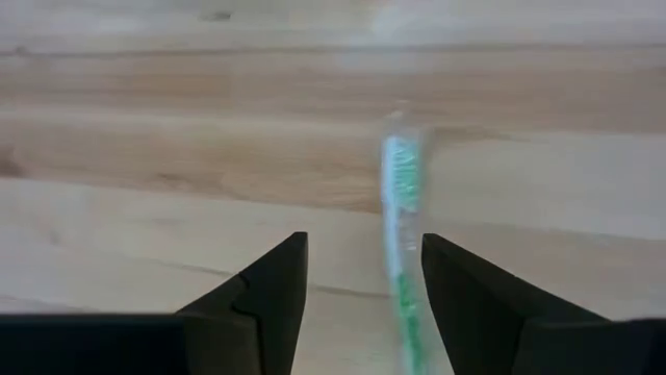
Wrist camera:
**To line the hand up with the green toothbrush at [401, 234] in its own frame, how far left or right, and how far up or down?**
Right by 2.3 cm, then down by 2.6 cm.

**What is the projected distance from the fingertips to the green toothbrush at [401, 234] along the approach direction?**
5.5 cm.

